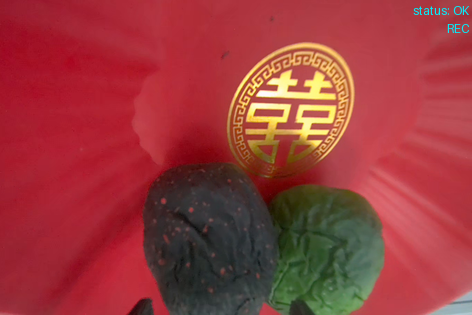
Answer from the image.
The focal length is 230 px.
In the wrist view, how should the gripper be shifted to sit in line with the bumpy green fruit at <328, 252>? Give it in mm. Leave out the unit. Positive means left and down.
[-41, -22]

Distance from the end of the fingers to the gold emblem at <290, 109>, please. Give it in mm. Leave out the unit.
86

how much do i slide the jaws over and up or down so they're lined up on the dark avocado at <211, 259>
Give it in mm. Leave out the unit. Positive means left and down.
[5, -31]

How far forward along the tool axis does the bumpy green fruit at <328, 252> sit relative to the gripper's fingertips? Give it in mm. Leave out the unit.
9

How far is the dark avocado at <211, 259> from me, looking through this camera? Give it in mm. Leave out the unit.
77

